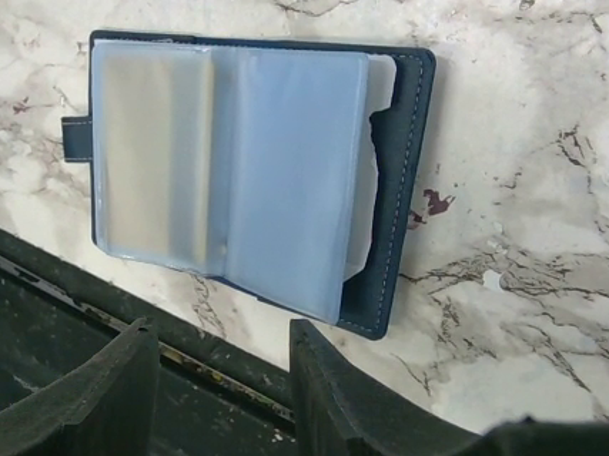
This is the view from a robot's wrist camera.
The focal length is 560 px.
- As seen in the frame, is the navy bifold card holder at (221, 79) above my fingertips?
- Yes
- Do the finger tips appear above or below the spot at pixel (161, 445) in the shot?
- Above
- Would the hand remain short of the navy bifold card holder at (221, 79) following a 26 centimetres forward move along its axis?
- No
